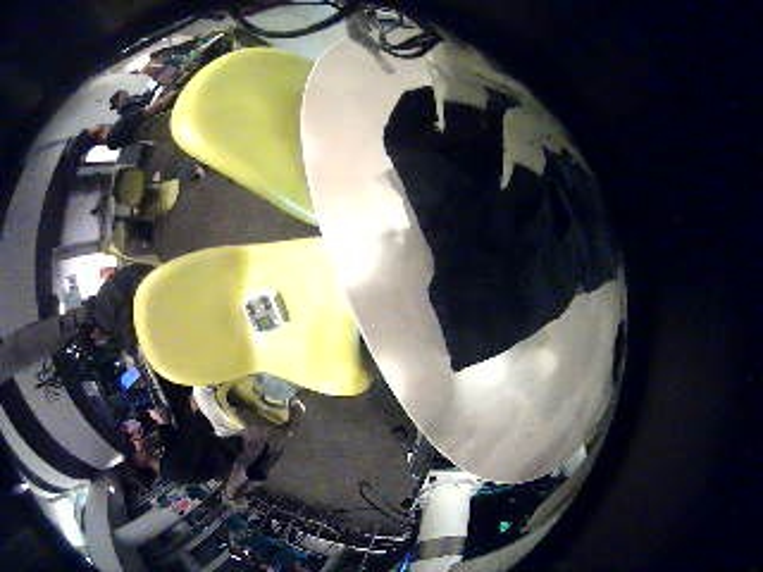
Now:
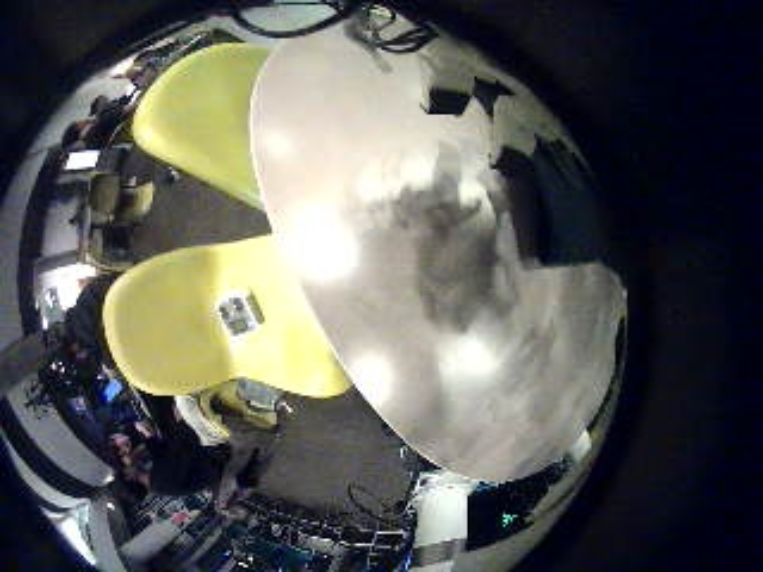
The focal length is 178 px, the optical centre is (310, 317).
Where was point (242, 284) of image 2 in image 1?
[269, 284]
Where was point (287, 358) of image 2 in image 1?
[309, 356]
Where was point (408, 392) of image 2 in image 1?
[428, 387]
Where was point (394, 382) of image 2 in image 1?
[417, 378]
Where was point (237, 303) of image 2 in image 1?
[264, 302]
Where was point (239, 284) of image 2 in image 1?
[267, 284]
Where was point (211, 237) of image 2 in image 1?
[235, 235]
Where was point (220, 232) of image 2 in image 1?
[245, 231]
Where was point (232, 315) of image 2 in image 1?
[258, 313]
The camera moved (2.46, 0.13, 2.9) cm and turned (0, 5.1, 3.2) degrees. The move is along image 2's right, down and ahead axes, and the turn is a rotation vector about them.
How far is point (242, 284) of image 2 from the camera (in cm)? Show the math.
In image 1: (269, 284)
Lens distortion: small
Without the rotation = (269, 284) rotated by (0, -5.1, -3.2) degrees = (250, 286)
Disparity in x = 250 - 242 = 8 px, too small to triangulate
Depth ≈ 55.9 cm
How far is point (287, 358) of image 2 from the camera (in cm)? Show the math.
In image 1: (309, 356)
Lens distortion: small
Without the rotation = (309, 356) rotated by (0, -5.1, -3.2) degrees = (295, 357)
Disparity in x = 295 - 287 = 8 px, too small to triangulate
Depth ≈ 55.5 cm
